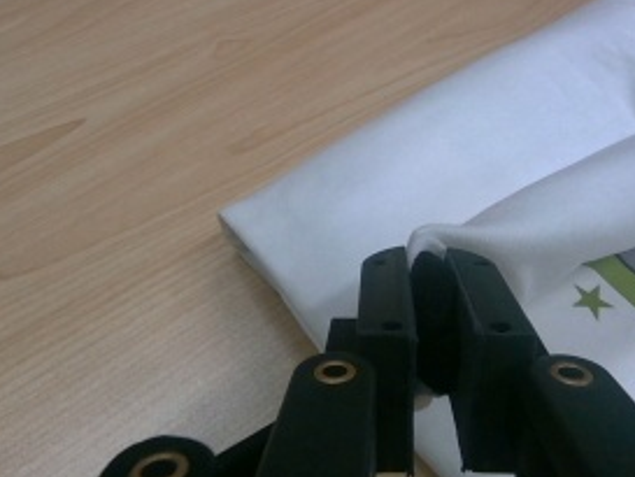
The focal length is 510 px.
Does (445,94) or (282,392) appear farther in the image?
(445,94)

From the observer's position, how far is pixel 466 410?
7.5 cm

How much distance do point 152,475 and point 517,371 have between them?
0.162 ft

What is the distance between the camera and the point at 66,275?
174mm

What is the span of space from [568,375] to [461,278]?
2.7 cm

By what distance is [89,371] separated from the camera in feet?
0.506

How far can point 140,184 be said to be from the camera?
19.6cm

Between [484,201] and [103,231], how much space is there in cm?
13.1

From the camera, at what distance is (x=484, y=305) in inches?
3.09

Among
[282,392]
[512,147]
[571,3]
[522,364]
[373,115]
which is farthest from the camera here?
[571,3]

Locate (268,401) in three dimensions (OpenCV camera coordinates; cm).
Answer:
(-1.4, 4.7, 14.6)

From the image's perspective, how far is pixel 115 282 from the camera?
0.172m

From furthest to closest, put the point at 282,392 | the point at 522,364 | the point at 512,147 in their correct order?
1. the point at 512,147
2. the point at 282,392
3. the point at 522,364

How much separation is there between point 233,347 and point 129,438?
36 mm

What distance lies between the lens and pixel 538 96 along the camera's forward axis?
18.3 centimetres

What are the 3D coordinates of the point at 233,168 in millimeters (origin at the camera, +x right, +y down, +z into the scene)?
(-31, -27, 199)

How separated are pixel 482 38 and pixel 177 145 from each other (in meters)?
0.157

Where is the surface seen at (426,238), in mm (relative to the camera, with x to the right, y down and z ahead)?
(27, 0, 124)

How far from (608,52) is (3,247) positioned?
0.237 m

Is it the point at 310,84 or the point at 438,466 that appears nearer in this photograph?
the point at 438,466

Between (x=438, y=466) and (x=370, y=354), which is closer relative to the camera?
(x=370, y=354)

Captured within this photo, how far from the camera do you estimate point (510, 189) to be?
0.163 meters

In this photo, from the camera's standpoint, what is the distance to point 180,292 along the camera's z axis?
0.169 m
